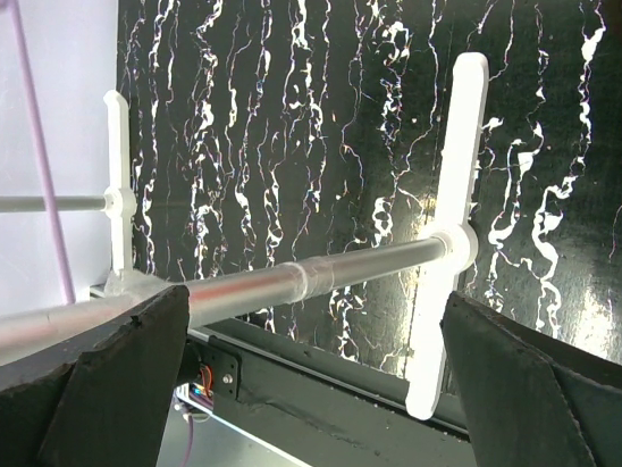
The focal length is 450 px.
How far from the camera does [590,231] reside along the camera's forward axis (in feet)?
1.29

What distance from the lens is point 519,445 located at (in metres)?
0.09

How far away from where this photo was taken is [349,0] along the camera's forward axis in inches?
20.22

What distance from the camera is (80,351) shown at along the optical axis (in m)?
0.09

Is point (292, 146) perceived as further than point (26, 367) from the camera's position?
Yes

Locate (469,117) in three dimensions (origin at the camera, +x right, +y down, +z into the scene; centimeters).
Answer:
(15.3, -11.2, 42.7)

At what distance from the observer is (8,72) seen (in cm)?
70.5

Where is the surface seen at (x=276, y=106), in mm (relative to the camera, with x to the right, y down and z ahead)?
(-45, -166, 584)

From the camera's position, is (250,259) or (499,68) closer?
(499,68)

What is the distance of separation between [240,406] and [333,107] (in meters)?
0.44

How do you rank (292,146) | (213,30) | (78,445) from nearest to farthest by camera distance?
(78,445) → (292,146) → (213,30)

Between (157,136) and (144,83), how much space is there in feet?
0.31

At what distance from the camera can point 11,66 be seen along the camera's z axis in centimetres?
70.6

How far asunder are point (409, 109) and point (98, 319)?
1.321ft

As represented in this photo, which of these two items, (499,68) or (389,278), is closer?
(499,68)

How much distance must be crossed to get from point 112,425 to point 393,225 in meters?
0.43

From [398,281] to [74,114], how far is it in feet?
2.15

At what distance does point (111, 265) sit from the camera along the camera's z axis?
35.70 inches

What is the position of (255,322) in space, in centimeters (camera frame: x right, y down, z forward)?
(-7.8, 12.6, 63.2)

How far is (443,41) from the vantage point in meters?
0.46

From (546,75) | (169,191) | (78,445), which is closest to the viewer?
(78,445)

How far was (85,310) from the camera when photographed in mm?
164

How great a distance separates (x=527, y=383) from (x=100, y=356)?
8.7 cm
